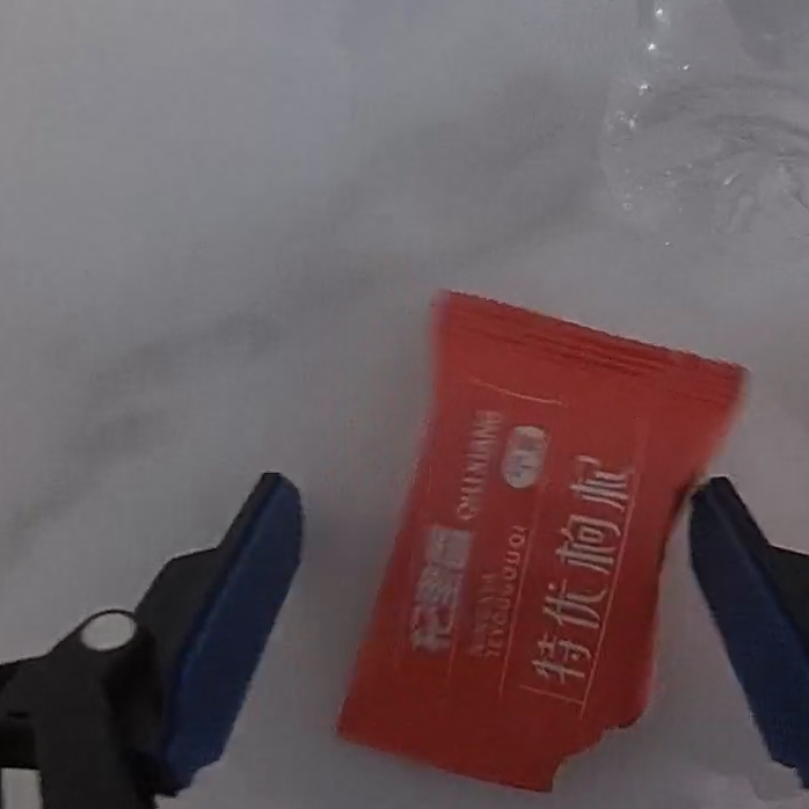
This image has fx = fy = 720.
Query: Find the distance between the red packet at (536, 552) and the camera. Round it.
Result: Roughly 11 centimeters.
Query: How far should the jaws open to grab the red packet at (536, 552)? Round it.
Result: Roughly 4 centimeters.
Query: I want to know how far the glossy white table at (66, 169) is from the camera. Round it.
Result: Roughly 14 centimeters.
